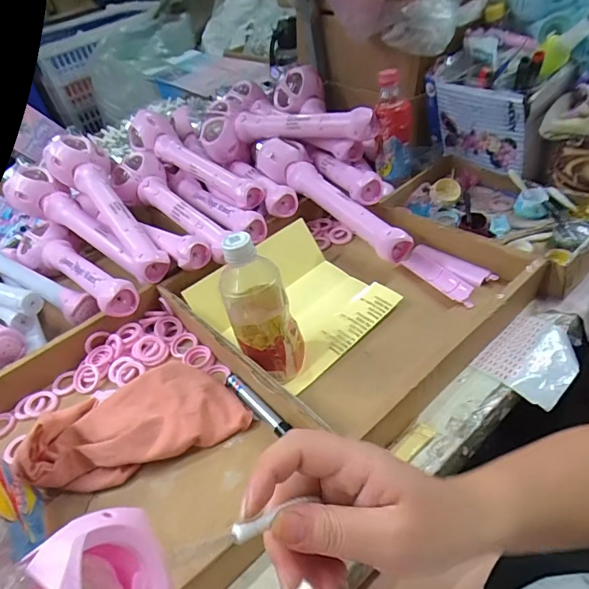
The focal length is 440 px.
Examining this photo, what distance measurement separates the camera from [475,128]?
706 mm

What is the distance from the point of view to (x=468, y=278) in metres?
0.591

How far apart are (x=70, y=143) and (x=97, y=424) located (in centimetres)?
49.2

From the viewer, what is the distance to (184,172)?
0.809 metres

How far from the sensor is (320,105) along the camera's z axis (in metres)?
0.814

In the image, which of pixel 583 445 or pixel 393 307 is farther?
pixel 393 307

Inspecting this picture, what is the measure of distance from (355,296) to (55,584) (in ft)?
1.559

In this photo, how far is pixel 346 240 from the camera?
707 millimetres

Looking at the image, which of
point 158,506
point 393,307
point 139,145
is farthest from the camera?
point 139,145

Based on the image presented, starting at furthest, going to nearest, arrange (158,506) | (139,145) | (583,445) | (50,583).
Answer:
(139,145), (158,506), (583,445), (50,583)

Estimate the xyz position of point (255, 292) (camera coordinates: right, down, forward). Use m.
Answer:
(-0.045, -0.002, 0.520)

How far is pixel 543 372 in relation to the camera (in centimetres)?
48.1

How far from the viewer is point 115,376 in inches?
22.57

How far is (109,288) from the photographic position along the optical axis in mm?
568

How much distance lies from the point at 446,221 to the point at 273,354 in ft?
1.290

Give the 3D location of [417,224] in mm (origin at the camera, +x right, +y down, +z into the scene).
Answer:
(183, -104, 660)

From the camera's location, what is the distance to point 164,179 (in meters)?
0.785

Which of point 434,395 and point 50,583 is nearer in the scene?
point 50,583

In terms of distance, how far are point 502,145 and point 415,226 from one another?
194mm

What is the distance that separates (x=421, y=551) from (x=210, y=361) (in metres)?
0.394

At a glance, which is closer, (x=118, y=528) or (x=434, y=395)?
(x=118, y=528)

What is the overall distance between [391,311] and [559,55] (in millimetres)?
433

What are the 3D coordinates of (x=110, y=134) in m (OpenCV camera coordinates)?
(-0.458, -0.397, 1.106)
